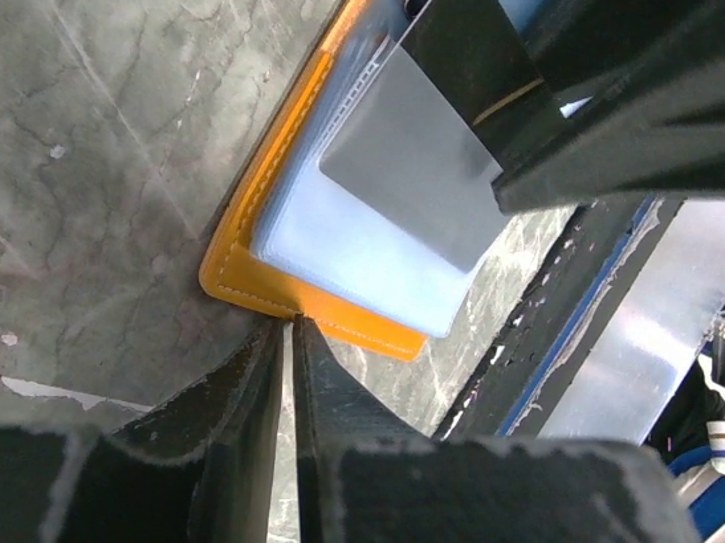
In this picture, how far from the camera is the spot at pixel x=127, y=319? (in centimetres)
11.7 cm
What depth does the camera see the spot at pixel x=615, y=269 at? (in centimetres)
32.2 cm
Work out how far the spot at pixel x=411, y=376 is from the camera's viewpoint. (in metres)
0.221 m
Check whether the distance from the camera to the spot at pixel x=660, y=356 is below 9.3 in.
no
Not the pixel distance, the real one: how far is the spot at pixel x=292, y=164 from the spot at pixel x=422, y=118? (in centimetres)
3.5 cm
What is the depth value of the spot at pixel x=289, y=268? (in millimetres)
134 mm
